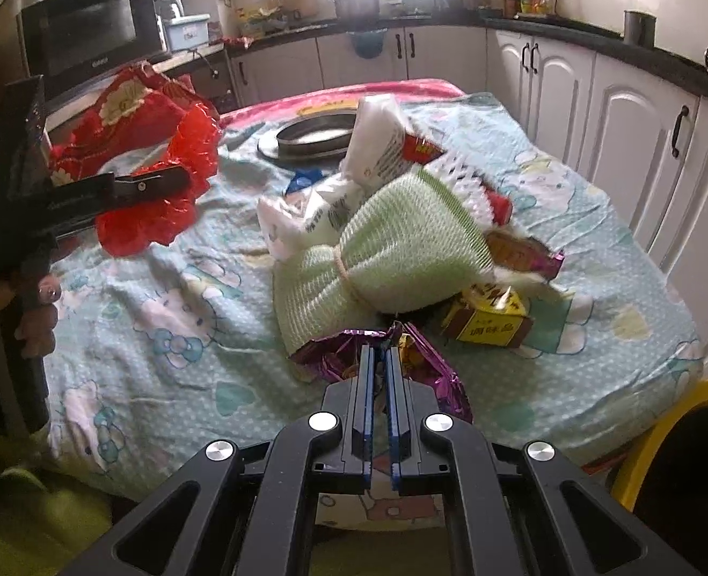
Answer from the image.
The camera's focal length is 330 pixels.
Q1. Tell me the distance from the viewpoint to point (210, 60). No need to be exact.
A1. Roughly 1.12m

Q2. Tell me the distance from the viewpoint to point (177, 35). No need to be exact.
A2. Roughly 0.88m

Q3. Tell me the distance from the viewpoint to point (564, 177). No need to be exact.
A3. Roughly 0.30m

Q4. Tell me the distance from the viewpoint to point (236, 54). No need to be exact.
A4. Roughly 1.24m

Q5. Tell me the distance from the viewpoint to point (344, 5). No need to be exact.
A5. Roughly 1.16m

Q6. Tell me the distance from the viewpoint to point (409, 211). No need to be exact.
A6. Roughly 0.17m

